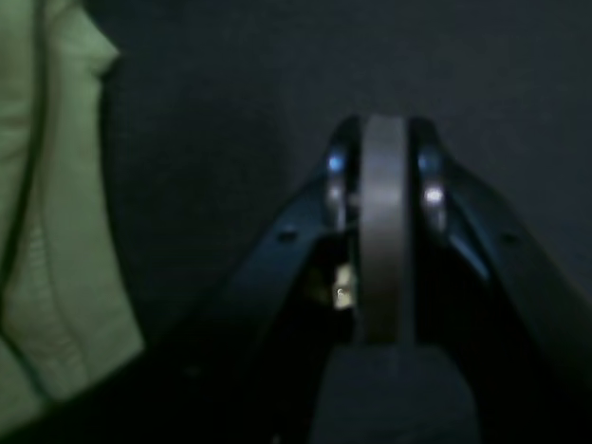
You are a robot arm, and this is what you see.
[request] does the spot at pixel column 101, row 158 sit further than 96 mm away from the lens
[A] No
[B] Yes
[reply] [B] Yes
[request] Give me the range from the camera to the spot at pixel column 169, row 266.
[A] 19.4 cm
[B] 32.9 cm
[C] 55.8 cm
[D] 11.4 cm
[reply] [A] 19.4 cm
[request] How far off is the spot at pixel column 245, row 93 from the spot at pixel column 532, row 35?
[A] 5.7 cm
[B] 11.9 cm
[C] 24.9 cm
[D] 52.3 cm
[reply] [B] 11.9 cm
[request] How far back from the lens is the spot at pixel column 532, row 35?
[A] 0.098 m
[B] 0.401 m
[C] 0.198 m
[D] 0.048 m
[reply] [C] 0.198 m
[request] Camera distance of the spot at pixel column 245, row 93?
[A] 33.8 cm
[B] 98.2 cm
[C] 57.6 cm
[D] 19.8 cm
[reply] [D] 19.8 cm
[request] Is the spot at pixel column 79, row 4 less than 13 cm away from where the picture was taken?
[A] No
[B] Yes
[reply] [A] No
